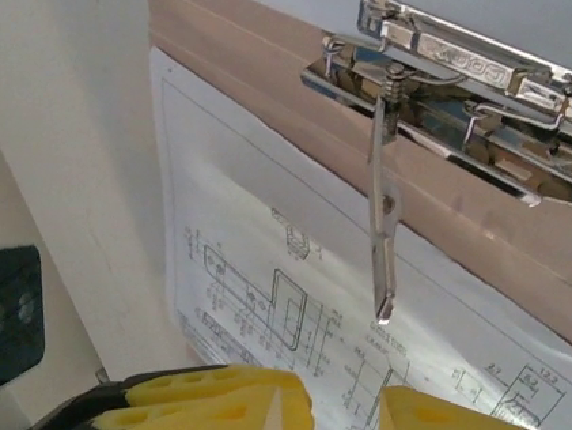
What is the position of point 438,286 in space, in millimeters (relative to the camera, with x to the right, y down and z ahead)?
(48, 22, 165)

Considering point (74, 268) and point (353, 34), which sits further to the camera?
point (74, 268)

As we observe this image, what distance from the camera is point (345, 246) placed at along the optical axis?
19.3 centimetres

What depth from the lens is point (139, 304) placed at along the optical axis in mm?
431

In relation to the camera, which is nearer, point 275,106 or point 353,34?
point 353,34

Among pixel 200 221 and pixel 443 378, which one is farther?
pixel 200 221

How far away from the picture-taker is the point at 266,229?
231 millimetres

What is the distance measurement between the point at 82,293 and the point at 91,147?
26.4 cm

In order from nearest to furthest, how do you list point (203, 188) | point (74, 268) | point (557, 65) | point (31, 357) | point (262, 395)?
point (262, 395), point (557, 65), point (31, 357), point (203, 188), point (74, 268)

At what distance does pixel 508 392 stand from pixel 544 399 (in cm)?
1.2

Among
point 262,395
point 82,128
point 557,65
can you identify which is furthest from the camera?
point 82,128

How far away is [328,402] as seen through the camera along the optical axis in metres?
0.26

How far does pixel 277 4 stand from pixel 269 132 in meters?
0.05

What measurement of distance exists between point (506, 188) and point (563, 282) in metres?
0.03

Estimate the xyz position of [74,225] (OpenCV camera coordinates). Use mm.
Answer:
(-184, 9, 479)

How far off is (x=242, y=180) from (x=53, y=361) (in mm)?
570

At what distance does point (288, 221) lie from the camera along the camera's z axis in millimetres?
216

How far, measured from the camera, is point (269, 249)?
0.24 metres

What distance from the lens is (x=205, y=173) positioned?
251 mm

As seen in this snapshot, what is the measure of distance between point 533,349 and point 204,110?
0.512 ft

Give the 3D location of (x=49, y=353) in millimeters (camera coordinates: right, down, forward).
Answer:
(-294, 172, 684)

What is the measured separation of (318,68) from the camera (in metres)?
0.17

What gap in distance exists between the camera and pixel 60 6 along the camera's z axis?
0.30 m
